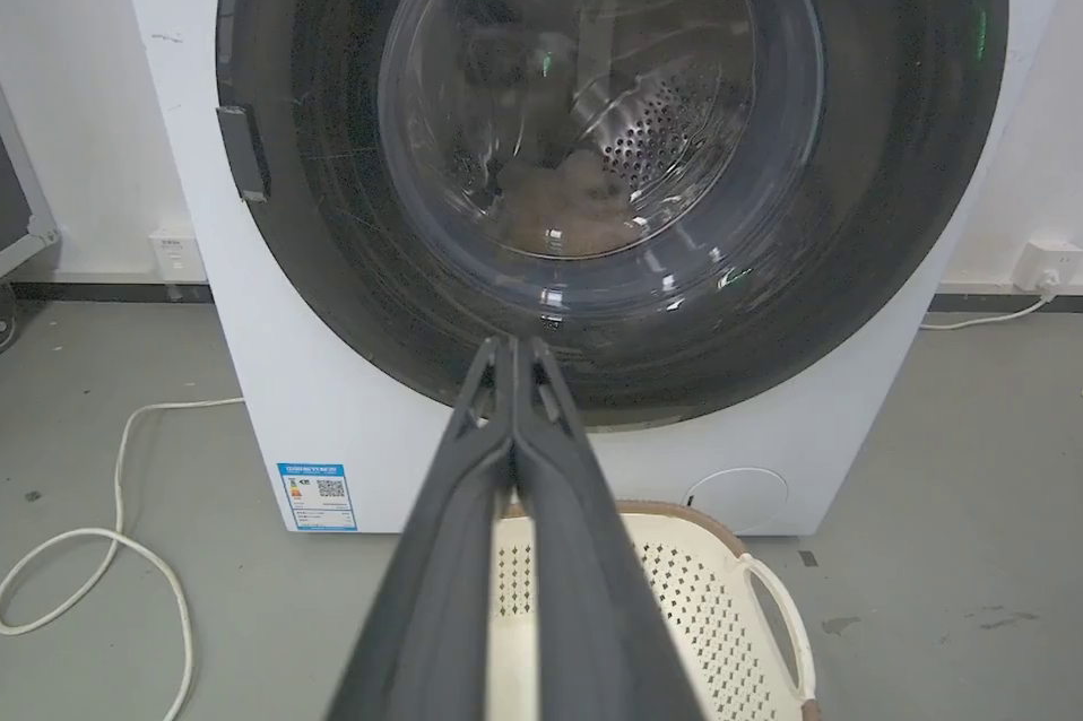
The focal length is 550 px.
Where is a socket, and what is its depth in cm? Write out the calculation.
Location: (1045, 257)
Endpoints: (1034, 292), (1059, 241)
Size in pixels = √((1059 − 1034)² + (292 − 241)²) = 57 px
Actual size ≈ 10.4 cm
Distance from the camera = focal length × actual size ÷ size in pixels = 550 × 10.4 ÷ 57 = 100.4 cm
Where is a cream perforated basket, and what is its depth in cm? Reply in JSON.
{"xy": [757, 706], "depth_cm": 42.8}
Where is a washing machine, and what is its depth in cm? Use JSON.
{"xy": [607, 138], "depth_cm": 42.6}
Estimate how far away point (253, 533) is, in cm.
65.6
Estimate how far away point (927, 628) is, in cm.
57.2
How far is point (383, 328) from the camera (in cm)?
43.5
